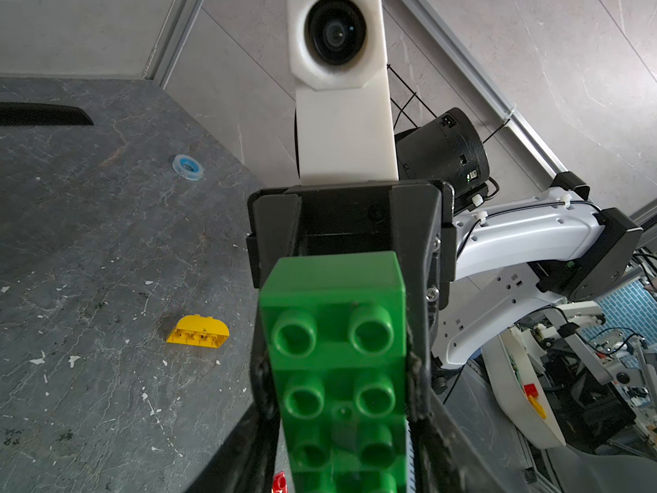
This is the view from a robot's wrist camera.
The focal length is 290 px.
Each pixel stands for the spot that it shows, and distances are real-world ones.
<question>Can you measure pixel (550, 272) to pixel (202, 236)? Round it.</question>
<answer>~0.51 m</answer>
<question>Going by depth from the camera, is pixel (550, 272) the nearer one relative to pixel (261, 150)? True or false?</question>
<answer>true</answer>
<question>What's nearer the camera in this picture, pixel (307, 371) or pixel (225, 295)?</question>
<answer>pixel (307, 371)</answer>
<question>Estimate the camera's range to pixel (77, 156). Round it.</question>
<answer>~0.44 m</answer>
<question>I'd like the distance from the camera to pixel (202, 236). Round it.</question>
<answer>~0.50 m</answer>
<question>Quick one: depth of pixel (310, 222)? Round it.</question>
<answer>~0.13 m</answer>
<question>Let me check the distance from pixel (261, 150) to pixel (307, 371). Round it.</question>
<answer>~0.75 m</answer>
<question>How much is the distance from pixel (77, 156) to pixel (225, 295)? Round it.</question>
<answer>~0.28 m</answer>
